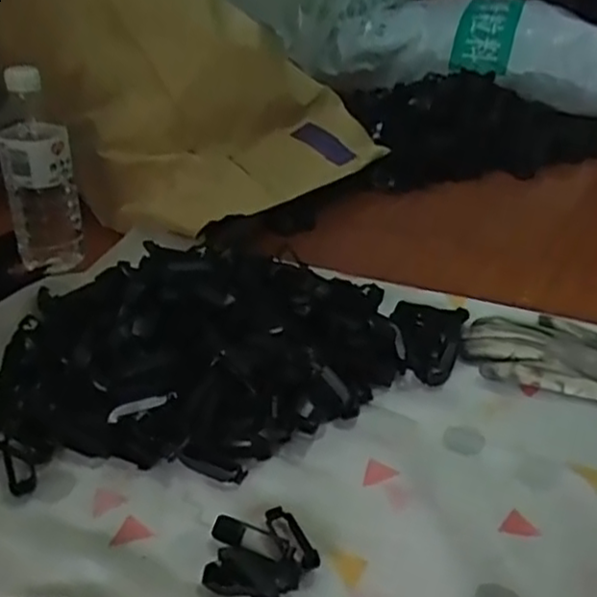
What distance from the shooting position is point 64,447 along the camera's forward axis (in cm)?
51.2

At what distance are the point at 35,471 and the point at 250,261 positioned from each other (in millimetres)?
248

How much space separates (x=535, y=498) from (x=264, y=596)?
205 millimetres

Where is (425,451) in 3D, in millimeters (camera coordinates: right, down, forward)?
(97, 117, 516)

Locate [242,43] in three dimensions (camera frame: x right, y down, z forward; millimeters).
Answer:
(-75, -341, 922)

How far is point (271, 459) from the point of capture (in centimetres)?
50.8

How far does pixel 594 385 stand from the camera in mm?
564

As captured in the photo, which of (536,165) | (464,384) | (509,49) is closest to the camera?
(464,384)

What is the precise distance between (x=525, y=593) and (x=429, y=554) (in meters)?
0.06

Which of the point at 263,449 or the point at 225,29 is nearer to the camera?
the point at 263,449

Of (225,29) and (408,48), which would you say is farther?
(408,48)

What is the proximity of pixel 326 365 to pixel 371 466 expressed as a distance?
94 millimetres

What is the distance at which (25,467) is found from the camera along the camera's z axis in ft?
1.62

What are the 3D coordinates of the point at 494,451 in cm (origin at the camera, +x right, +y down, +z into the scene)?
(15.0, 11.7, 51.5)

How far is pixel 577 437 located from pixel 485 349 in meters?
0.12

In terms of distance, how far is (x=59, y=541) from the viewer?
17.24 inches

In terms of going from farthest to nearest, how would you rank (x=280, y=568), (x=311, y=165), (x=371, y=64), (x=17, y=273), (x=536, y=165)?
(x=371, y=64)
(x=536, y=165)
(x=311, y=165)
(x=17, y=273)
(x=280, y=568)

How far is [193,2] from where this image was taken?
89.0 cm

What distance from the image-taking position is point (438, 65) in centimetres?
140.3

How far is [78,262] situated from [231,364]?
34.6 cm

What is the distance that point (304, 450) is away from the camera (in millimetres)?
520

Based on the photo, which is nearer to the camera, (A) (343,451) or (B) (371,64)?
(A) (343,451)

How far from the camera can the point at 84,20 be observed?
0.80m
